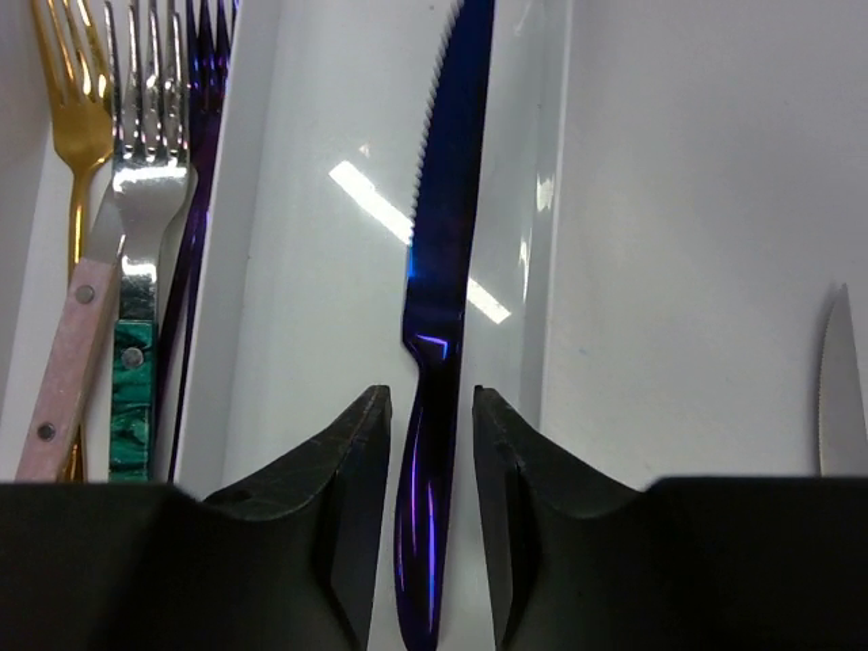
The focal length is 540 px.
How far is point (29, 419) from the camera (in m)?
0.18
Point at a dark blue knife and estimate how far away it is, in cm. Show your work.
Pixel: (438, 261)
Opposite edges: (403, 321), (463, 326)
Size in pixels = sqrt((463 - 403)^2 + (326 - 321)^2) = 60 px
Actual size ≈ 1.9 cm
Depth = focal length * actual size / size in pixels = 540 * 1.9 / 60 = 17.1 cm
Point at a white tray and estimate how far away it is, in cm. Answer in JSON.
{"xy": [673, 220], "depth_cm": 18.6}
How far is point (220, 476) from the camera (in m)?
0.17
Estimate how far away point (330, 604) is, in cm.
6.8
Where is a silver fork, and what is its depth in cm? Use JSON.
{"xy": [152, 176], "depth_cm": 18.0}
